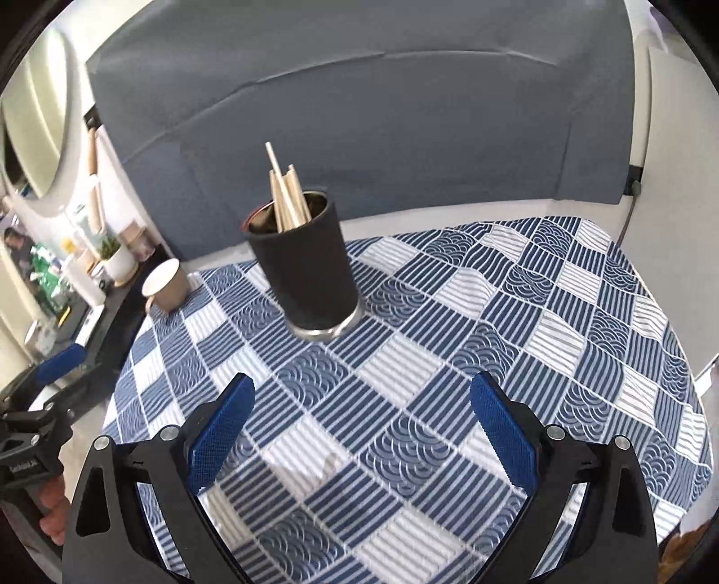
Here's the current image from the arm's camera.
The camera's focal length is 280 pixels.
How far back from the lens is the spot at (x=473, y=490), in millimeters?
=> 200 mm
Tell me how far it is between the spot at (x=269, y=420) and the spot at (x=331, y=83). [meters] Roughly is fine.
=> 0.49 m
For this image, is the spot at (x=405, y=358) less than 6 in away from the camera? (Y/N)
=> N
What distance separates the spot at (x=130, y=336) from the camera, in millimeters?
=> 437 mm
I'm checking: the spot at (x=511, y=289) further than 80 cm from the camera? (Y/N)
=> N
